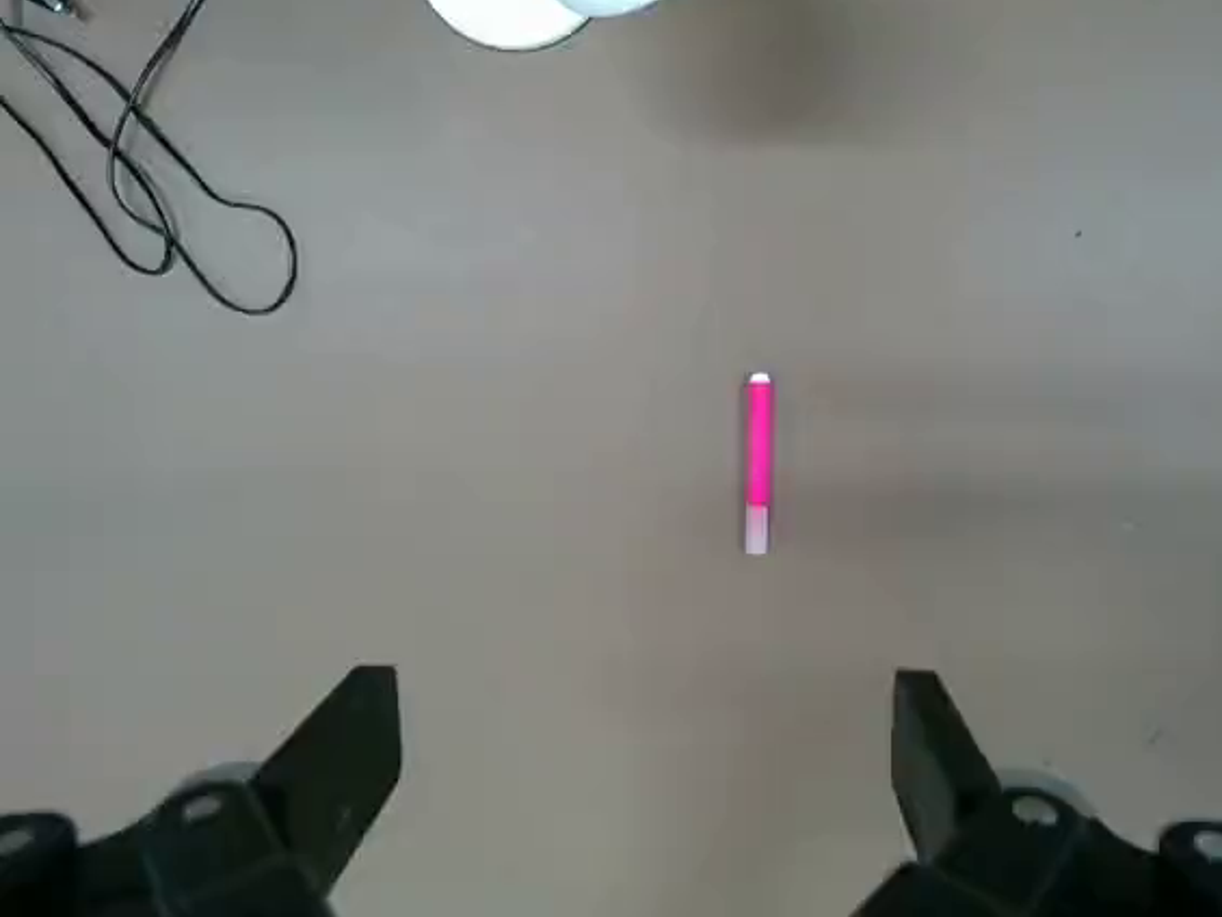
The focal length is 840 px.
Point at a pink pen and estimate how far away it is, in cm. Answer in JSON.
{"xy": [760, 466], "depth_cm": 61.1}
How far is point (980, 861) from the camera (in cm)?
8.5
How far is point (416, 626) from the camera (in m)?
0.63
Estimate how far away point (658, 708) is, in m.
0.64
